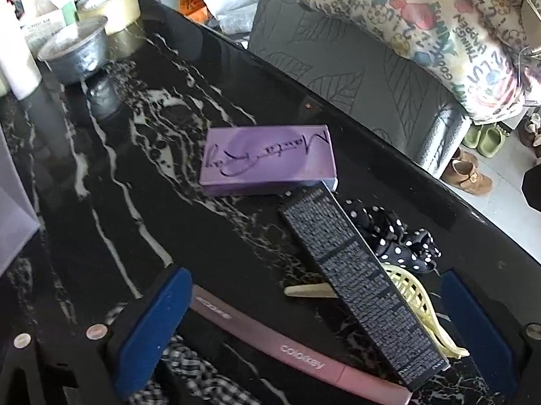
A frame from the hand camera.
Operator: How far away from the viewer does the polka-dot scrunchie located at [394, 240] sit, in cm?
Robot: 16.5 cm
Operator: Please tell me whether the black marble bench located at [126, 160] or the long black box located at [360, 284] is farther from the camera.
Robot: the black marble bench
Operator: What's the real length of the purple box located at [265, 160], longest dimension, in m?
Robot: 0.090 m
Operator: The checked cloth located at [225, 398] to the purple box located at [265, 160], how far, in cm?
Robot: 14.5 cm
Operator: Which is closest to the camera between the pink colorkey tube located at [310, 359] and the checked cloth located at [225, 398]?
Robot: the checked cloth
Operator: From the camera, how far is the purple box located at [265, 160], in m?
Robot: 0.201 m
